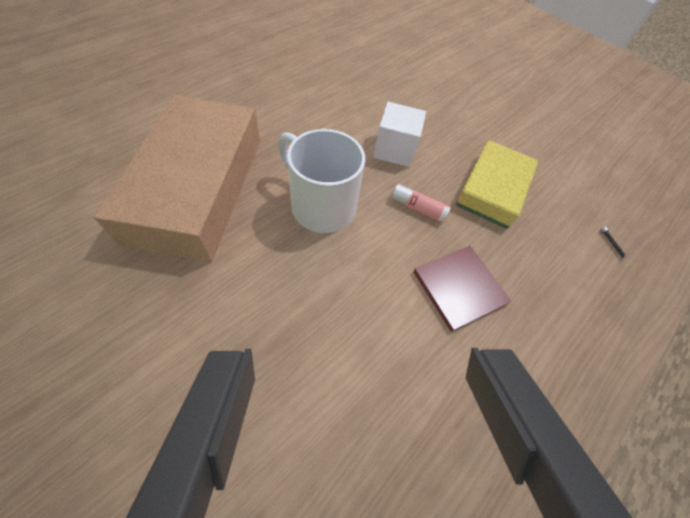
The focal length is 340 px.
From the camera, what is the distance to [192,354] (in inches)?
12.64

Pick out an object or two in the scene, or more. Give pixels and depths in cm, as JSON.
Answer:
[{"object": "tile", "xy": [460, 287], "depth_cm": 37.0}, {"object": "bolt", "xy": [612, 242], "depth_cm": 42.5}, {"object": "box", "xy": [183, 179], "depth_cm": 35.7}, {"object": "cube", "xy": [399, 134], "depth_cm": 42.8}, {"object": "sponge", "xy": [498, 185], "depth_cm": 42.4}, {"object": "battery", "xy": [421, 203], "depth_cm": 41.3}]

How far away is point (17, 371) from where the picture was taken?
30.1 centimetres

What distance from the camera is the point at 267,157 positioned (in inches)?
17.90

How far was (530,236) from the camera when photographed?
0.425 meters

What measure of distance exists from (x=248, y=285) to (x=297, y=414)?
137 mm

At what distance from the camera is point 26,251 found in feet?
1.175

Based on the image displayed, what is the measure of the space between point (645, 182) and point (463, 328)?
1.256 feet

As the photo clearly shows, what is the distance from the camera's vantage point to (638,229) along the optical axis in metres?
0.447

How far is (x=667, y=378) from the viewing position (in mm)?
1132

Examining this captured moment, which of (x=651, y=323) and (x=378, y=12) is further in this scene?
(x=378, y=12)

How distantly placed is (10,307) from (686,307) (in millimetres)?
716

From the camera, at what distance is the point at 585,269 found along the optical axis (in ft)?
1.339

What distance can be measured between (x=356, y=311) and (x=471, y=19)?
26.58 inches

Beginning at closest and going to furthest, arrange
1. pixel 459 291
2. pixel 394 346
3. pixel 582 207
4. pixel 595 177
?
pixel 394 346 → pixel 459 291 → pixel 582 207 → pixel 595 177

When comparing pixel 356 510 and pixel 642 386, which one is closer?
pixel 356 510

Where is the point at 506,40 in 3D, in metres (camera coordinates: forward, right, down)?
(0.661, 0.311, -0.421)

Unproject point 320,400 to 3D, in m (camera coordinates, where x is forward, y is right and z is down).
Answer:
(0.310, -0.022, 0.128)
